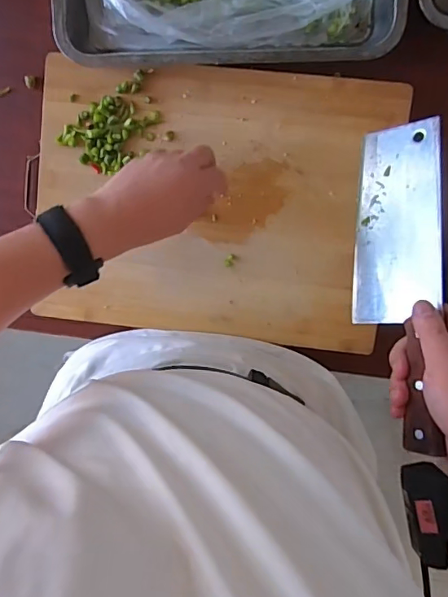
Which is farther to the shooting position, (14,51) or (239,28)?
(14,51)

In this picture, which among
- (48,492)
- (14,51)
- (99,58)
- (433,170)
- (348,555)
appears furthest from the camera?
(14,51)

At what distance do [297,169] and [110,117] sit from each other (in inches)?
8.41

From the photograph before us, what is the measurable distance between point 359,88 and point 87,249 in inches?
13.34

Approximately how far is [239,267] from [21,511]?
369mm

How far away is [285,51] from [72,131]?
9.61 inches

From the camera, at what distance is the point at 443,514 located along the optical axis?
390 mm

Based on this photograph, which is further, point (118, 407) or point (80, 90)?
point (80, 90)

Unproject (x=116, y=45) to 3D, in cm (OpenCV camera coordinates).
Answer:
(-11.7, -27.7, 50.8)

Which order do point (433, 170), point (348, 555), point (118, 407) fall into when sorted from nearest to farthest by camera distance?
point (348, 555), point (118, 407), point (433, 170)

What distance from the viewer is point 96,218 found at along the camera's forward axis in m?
0.385

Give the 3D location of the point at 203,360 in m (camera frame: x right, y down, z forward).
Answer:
(-0.020, 0.057, 0.457)

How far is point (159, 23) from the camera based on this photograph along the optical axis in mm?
478

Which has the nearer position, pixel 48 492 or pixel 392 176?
pixel 48 492

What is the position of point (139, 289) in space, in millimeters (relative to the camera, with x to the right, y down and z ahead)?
(-98, -11, 558)

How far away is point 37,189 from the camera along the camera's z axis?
542 millimetres

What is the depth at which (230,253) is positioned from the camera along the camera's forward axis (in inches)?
21.64

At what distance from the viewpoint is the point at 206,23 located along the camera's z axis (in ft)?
1.546

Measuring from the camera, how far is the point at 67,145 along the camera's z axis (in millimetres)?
524

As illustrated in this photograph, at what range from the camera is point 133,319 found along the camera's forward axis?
574 millimetres

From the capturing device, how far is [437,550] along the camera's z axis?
1.318ft

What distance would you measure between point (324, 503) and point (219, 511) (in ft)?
0.233

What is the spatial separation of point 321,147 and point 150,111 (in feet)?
0.627
